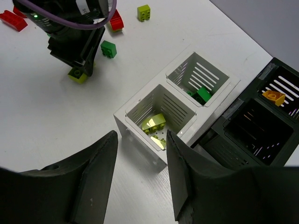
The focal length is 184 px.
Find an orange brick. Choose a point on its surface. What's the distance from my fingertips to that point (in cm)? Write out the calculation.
Where the fingertips would meet: pixel (141, 135), depth ≈ 14.9 cm
Orange brick: pixel (273, 96), depth ≈ 35.1 cm
Ahead = object depth − fingertip depth = 35.1 − 14.9 = 20.2 cm
Right of the fingertips ≈ 24.6 cm
Down from the fingertips ≈ -5.1 cm
Straight-line distance = √(ahead² + right² + down²) = √(20.2² + 24.6² + (-5.1)²) = 32.2 cm
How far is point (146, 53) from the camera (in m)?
0.477
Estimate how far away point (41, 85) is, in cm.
43.2
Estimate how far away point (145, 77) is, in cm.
44.8
